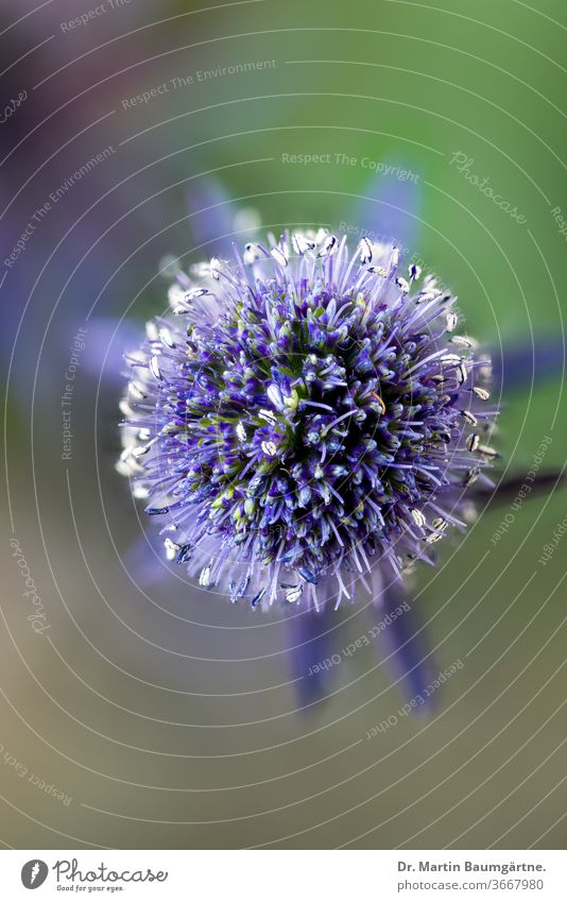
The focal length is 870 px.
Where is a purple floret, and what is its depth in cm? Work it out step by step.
Position in the image: (307, 421)
Opposite edges: (179, 561), (431, 281)
Apparent size = √((431 - 179)² + (561 - 281)²) = 377 px
Real size ≈ 1.7 cm
Depth = focal length · real size / apparent size = 870 · 1.7 / 377 = 3.9 cm
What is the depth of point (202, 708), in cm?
4.6
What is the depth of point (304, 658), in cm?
4.5
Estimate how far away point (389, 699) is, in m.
0.045
